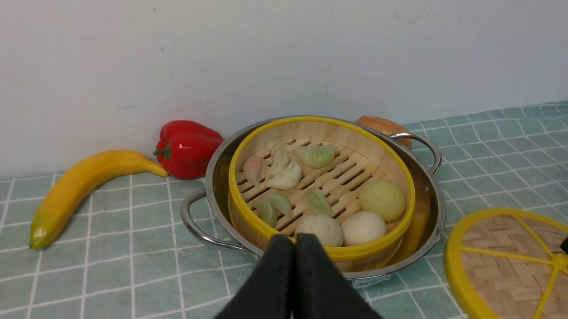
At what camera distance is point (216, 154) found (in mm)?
488

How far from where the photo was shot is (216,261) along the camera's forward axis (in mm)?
450

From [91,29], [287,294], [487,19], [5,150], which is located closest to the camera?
[287,294]

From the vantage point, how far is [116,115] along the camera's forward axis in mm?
525

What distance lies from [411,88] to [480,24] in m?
0.138

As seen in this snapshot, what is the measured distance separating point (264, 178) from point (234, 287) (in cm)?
13.3

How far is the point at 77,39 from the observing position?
451mm

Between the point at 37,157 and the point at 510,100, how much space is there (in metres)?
0.805

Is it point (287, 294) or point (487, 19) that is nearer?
point (287, 294)

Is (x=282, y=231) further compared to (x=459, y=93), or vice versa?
(x=459, y=93)

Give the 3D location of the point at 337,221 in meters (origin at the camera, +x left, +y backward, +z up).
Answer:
(-0.059, -0.458, -0.066)

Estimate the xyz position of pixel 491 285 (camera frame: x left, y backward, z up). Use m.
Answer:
(-0.224, -0.438, -0.132)

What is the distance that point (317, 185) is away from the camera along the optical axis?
508 millimetres

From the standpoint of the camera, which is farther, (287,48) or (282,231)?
(287,48)

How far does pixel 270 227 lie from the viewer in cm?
43.5

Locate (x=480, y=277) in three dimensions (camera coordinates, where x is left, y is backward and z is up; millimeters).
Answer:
(-217, -448, -126)

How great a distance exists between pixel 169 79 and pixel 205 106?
0.209 feet

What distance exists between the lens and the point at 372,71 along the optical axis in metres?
0.618

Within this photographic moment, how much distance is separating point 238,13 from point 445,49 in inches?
13.53

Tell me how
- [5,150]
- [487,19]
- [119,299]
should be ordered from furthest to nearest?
[487,19] > [5,150] > [119,299]

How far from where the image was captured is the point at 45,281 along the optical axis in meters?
0.413

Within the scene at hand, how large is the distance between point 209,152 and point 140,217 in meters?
0.118

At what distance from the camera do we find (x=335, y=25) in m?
0.546
